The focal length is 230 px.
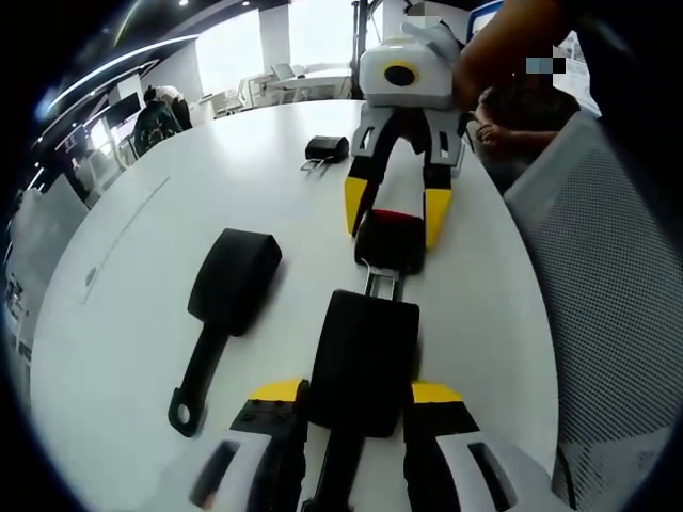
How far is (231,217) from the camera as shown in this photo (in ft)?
0.689

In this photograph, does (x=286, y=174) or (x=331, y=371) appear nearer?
(x=331, y=371)

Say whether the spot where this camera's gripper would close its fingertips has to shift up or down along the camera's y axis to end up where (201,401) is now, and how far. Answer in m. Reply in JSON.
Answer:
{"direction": "down", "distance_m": 0.028}

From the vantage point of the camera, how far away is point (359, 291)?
0.161 m

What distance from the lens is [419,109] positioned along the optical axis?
16.4cm

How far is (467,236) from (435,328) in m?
0.103

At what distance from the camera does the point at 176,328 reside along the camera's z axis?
13.9cm

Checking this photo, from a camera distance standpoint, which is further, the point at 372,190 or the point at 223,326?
the point at 372,190

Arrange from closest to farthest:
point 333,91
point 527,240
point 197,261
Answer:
point 197,261, point 527,240, point 333,91

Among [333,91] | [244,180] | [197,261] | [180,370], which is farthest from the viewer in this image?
[333,91]

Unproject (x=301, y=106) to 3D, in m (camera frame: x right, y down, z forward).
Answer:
(-0.137, -0.456, 0.484)

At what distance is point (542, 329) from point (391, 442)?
154 mm

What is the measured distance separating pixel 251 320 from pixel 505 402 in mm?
188

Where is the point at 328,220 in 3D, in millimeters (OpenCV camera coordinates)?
(-22, -48, 202)

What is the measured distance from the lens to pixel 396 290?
0.518ft

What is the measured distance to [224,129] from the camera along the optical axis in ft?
1.368

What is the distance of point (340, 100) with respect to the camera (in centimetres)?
50.2

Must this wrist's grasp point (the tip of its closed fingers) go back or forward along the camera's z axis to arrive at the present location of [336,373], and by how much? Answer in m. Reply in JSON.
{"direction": "back", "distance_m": 0.020}

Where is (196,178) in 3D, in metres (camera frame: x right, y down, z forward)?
(-0.242, -0.148, 0.270)

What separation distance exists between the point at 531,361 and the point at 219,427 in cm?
22.8

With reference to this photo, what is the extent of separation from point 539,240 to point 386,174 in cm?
19.6

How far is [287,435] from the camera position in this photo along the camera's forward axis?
0.061 meters

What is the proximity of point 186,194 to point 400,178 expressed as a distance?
29.5 cm

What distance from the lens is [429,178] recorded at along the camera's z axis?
164 millimetres

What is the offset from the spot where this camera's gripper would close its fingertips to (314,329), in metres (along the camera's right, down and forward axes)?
(-0.028, -0.021, 0.029)

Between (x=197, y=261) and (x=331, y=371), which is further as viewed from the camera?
(x=197, y=261)

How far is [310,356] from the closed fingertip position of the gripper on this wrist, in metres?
0.035
